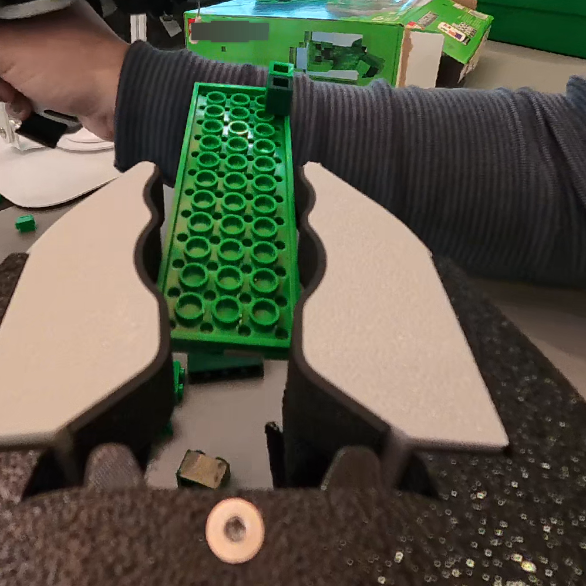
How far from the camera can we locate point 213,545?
54mm

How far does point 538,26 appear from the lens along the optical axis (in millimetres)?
632

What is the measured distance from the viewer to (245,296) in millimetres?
108

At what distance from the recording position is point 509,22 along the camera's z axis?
660 millimetres

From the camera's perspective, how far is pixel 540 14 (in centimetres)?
62.1

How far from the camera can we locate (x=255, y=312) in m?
0.107

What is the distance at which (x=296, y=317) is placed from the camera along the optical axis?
0.274 ft

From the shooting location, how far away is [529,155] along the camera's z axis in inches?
8.77

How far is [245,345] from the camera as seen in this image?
0.325ft
